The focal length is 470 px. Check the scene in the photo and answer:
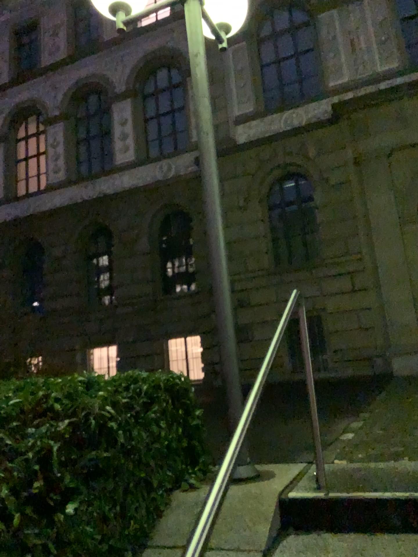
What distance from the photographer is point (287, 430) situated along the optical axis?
382 cm

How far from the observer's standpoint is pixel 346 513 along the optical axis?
2100mm

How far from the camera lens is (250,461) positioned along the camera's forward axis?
3014 millimetres

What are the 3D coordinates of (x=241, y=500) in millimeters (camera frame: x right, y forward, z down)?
(160, 2229, 1087)

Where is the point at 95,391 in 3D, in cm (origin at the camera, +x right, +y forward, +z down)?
(-59, 246, 63)

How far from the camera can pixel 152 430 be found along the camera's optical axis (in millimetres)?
2424

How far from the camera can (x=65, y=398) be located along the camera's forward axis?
231 cm

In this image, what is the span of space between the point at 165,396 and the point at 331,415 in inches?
79.8

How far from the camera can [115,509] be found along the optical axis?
6.58 ft

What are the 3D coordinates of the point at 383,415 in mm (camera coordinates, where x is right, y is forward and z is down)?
(1437, 3836, 1174)

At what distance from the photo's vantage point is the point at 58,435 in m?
2.03

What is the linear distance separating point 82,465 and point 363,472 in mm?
1410

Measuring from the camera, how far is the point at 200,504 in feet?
7.52

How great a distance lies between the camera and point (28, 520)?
176cm
